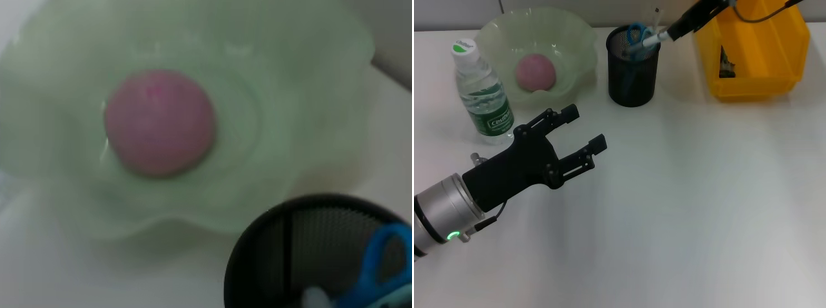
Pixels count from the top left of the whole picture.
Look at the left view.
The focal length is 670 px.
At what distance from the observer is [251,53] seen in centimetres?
45.2

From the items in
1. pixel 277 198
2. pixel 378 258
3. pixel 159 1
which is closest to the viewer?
pixel 378 258

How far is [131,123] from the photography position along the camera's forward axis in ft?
1.27

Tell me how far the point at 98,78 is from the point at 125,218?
10.7 centimetres

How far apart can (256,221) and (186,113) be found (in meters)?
0.12

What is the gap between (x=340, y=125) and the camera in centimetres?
38.6

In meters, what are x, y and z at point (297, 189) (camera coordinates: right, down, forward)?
(0.054, 0.021, 0.400)

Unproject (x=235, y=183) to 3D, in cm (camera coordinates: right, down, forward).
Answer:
(1.8, 1.7, 40.6)

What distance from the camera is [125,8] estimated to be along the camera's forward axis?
447 mm

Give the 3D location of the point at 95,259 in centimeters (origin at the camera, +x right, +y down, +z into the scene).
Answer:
(-6.3, 6.0, 38.9)

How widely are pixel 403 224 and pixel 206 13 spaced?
241 millimetres

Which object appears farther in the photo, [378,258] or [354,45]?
[354,45]

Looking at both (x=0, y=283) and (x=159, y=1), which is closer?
(x=0, y=283)

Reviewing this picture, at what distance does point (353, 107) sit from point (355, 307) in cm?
14.3

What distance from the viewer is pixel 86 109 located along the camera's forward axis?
0.43 metres

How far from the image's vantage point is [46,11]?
0.43 meters

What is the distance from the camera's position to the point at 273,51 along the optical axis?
17.45 inches

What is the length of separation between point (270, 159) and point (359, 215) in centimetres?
13.6

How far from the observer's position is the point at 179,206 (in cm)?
40.1

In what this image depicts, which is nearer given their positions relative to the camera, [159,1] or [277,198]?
[277,198]

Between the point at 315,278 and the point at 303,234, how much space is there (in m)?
0.03

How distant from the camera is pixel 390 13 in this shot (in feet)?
1.33

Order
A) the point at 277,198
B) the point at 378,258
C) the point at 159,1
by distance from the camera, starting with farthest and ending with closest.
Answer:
the point at 159,1 → the point at 277,198 → the point at 378,258
